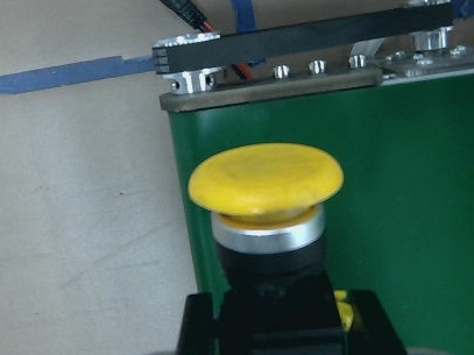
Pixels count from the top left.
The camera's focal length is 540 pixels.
What is the real-world size of the yellow button seen at (269, 182) at its longest?
3.9 centimeters.
